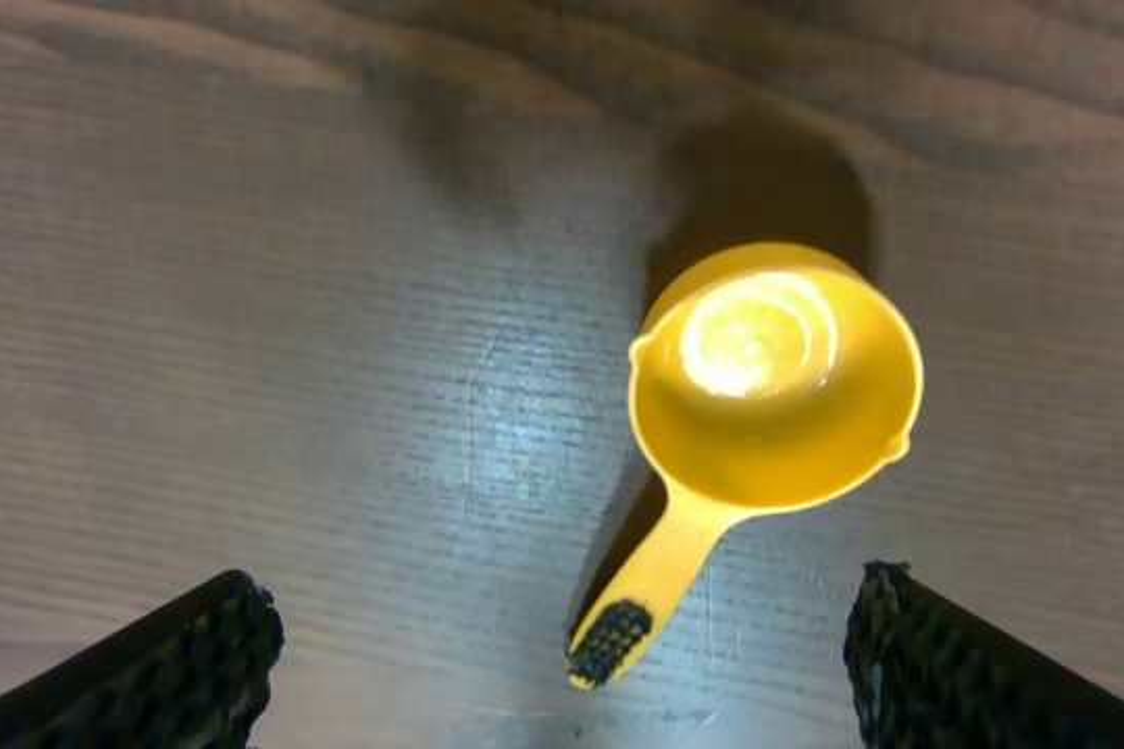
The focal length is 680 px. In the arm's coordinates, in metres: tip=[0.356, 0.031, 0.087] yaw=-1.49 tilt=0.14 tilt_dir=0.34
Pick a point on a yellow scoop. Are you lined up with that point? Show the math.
Yellow scoop: pixel (739, 437)
Spot straight below the gripper: (577, 386)
Error right in the image ≈ 0.043 m
Error up in the image ≈ -0.011 m
Image right, in the arm's axes = (cos(yaw), sin(yaw)) = (cos(-1.49), sin(-1.49)) = (0.081, -0.997)
Image up, in the arm's axes = (-sin(yaw), cos(yaw)) = (0.997, 0.081)
Move = error right * image right + error up * image up = 0.043 * (0.081, -0.997) + (-0.011) * (0.997, 0.081) = (-0.007, -0.044) m
Target = tip + move = (0.356, 0.031) + (-0.007, -0.044) = (0.349, -0.013) m
Length of the move = sqrt((-0.007)^2 + (-0.044)^2) = 0.045 m
Lined up (within 0.02 m)? 0.045 >= 0.02, so no
